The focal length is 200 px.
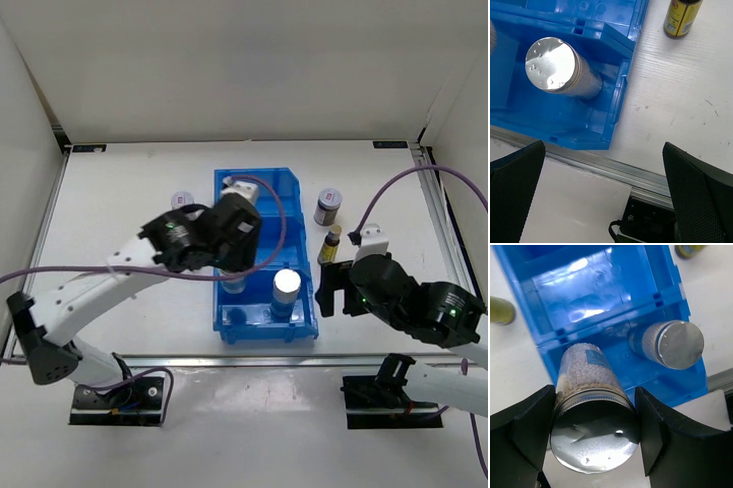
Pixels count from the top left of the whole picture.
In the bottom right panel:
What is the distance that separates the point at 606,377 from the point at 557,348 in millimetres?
143

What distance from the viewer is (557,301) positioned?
350 millimetres

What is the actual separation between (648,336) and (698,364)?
0.450 ft

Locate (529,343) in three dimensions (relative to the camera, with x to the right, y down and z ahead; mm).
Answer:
(-151, -43, 358)

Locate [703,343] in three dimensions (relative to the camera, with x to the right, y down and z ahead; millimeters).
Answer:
(108, -27, 239)

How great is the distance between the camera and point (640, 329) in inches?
12.45

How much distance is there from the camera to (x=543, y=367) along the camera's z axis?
0.370 meters

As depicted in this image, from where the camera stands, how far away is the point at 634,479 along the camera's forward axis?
0.435 m

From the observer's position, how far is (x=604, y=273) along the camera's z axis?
352 mm

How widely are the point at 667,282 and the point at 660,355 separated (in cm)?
16.4

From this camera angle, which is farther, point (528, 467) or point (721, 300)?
point (721, 300)

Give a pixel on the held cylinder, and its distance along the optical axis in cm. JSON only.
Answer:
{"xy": [591, 417], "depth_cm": 10.9}

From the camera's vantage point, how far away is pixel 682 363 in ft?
0.783

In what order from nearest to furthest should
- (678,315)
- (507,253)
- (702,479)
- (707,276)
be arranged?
1. (702,479)
2. (507,253)
3. (678,315)
4. (707,276)

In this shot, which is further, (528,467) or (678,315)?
(678,315)

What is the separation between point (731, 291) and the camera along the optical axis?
39.1 cm

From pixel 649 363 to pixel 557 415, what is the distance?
1.000ft

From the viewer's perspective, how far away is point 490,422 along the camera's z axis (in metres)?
0.076
